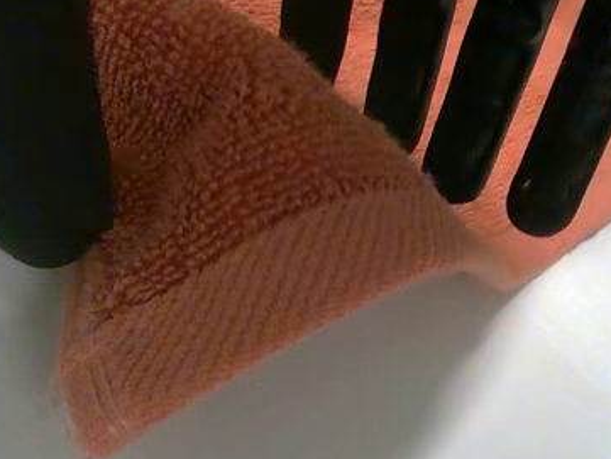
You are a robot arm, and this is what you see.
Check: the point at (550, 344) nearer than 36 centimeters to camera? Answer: Yes
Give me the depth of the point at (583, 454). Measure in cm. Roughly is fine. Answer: It's roughly 15 centimeters from the lens.
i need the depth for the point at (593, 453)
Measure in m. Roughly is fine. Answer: Estimated at 0.15 meters.
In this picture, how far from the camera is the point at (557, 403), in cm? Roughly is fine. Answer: I'd estimate 16 centimeters.
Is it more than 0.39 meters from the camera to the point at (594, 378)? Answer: No
